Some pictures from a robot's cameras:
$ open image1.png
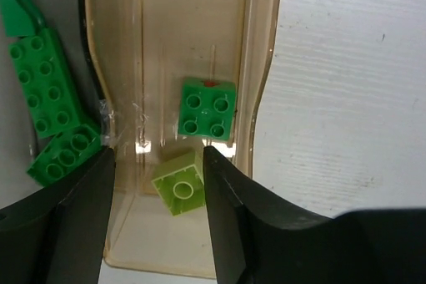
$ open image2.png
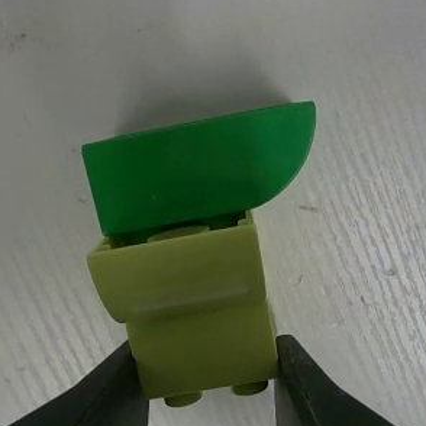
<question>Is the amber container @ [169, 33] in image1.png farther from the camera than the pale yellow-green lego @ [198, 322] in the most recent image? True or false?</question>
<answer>True</answer>
